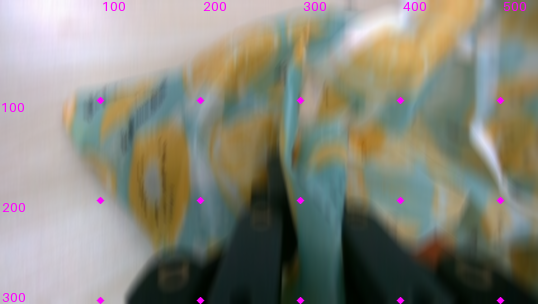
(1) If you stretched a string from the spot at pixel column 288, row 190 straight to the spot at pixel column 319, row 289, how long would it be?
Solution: 0.028 meters
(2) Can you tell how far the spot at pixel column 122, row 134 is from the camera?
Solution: 0.133 meters
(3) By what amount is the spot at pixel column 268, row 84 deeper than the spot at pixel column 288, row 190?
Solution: 0.058 meters
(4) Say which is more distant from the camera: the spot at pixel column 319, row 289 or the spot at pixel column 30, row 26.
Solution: The spot at pixel column 30, row 26
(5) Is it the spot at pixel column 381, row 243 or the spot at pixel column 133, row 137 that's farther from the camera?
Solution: The spot at pixel column 133, row 137
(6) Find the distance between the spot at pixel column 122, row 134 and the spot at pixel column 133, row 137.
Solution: 0.008 meters
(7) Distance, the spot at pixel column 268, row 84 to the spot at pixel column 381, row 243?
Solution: 0.099 meters
